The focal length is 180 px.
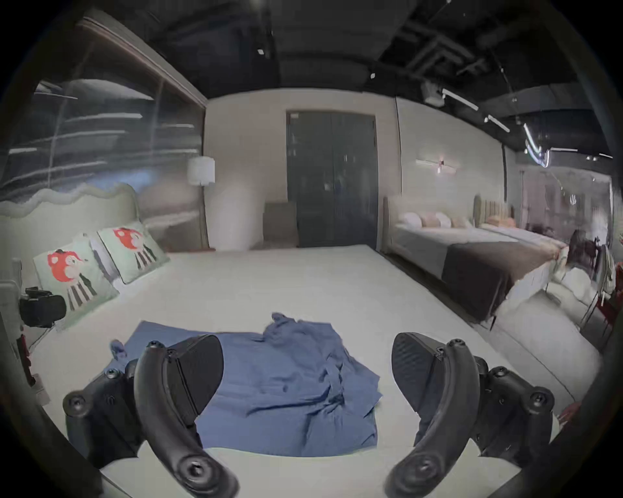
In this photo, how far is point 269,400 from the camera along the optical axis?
10.12 inches

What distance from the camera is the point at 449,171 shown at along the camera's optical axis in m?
2.719

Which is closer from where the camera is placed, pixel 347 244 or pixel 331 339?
pixel 331 339

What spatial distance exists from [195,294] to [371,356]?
2.225 ft

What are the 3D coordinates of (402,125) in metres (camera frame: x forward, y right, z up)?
(2.480, 1.574, 2.157)

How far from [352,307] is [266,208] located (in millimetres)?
1645

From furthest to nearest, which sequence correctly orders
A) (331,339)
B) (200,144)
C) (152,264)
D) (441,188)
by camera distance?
(441,188), (200,144), (152,264), (331,339)

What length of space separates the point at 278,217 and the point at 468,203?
3.877 m

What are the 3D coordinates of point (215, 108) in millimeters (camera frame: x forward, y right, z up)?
(2205, -1603, 2368)

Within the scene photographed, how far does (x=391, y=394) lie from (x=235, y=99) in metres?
3.663

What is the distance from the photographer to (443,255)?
59.39 inches

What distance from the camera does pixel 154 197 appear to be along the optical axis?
1469 mm

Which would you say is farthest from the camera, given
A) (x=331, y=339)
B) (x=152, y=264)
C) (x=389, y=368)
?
(x=152, y=264)

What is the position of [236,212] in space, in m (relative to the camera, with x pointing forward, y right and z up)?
(2.658, -1.153, 0.579)

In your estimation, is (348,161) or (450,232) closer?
(450,232)

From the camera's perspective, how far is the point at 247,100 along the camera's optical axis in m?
2.233

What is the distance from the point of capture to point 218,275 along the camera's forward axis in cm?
84.3

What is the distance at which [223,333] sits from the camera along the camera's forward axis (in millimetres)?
442

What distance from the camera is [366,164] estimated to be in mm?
2668

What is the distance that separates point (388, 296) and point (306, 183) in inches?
94.57

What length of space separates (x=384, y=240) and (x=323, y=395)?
9.629 feet

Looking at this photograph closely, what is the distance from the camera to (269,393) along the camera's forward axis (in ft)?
0.894
